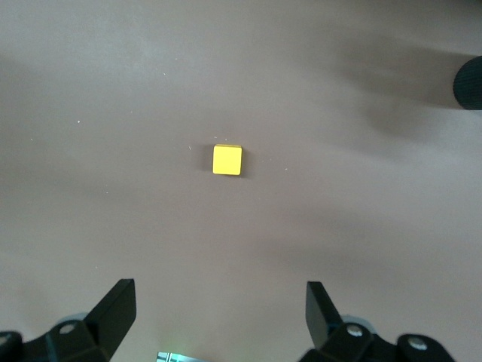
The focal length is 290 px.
Would a 3 inches slot accommodate the small bright yellow cube-shaped block widthwise? (yes/no)
Answer: Yes
What's the z-distance of the small bright yellow cube-shaped block from the camera?
Answer: 20.5 inches
